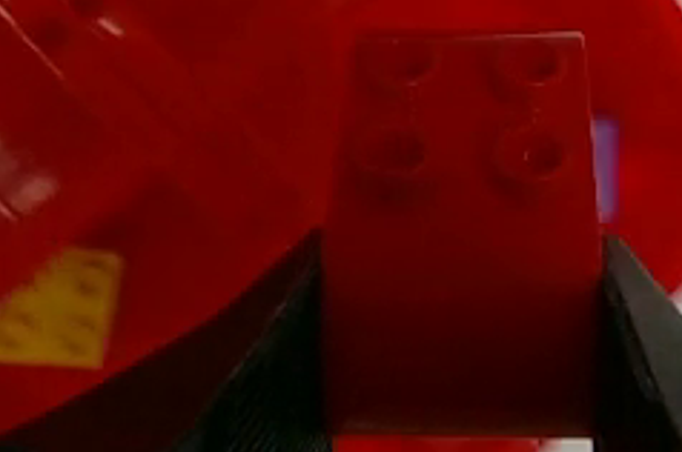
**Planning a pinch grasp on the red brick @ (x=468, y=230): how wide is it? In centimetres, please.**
3.2 centimetres

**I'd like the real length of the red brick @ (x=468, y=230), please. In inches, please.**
2.0 inches

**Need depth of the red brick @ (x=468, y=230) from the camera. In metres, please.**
0.129 metres

